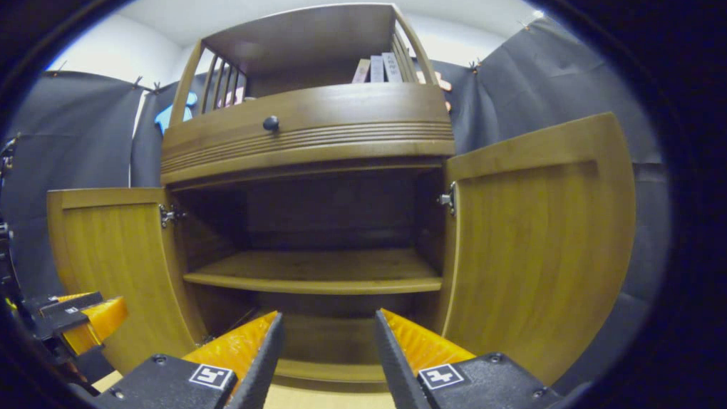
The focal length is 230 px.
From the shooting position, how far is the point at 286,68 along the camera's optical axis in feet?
2.19

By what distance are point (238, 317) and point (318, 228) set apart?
0.41 m

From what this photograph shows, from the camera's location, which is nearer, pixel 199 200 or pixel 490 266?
pixel 490 266

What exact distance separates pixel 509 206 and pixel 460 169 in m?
0.11

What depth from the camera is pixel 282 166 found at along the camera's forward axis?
1.051ft

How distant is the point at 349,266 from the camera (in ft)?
1.40

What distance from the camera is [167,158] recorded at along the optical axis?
1.040ft

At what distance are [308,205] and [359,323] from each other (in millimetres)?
437

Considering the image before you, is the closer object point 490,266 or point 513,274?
point 513,274

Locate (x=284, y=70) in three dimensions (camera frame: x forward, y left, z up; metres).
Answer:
(0.673, 0.260, 0.573)

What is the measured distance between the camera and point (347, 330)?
1.902 feet

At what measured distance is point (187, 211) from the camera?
37.2cm

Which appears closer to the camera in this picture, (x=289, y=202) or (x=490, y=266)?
(x=490, y=266)

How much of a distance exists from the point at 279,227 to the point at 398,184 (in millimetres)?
352

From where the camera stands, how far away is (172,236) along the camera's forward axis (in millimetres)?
325

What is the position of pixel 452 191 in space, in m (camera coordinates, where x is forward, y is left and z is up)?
(0.314, -0.131, 0.024)

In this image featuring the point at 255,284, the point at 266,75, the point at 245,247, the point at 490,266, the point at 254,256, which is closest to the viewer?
the point at 490,266

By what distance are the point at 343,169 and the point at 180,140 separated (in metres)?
0.33

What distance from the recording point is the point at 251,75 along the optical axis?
0.66 metres

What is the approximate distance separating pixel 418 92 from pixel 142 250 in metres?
0.56

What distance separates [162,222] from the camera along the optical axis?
11.84 inches

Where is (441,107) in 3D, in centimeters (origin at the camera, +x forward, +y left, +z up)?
(31.7, -12.8, 17.5)

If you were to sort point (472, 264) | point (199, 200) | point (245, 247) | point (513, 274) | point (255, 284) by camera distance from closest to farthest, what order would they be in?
point (513, 274) < point (472, 264) < point (255, 284) < point (199, 200) < point (245, 247)
